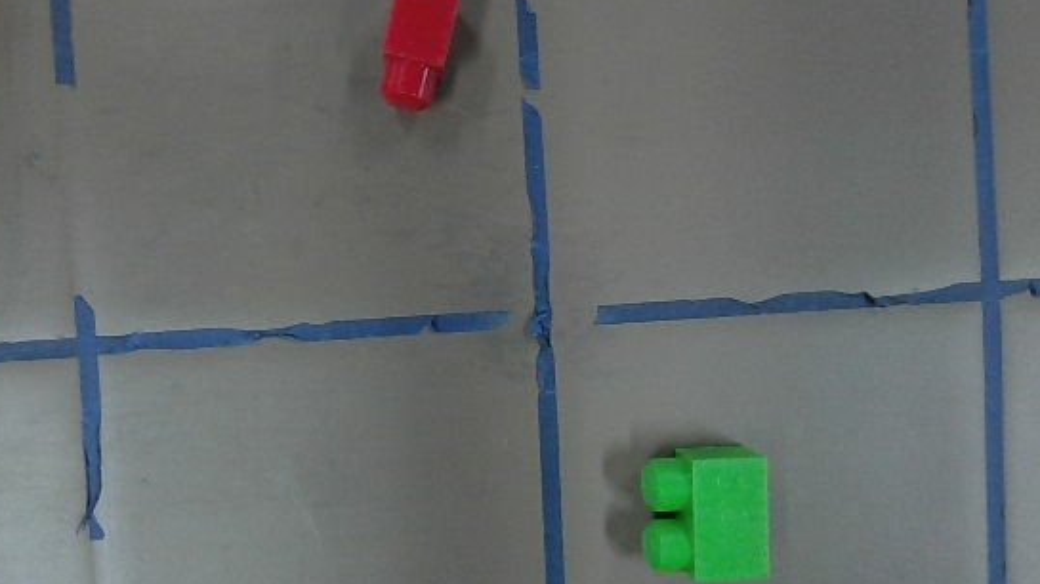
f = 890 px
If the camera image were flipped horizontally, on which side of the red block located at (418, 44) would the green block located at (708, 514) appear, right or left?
Left
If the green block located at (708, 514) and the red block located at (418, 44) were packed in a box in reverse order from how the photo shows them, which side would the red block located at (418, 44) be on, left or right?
Right
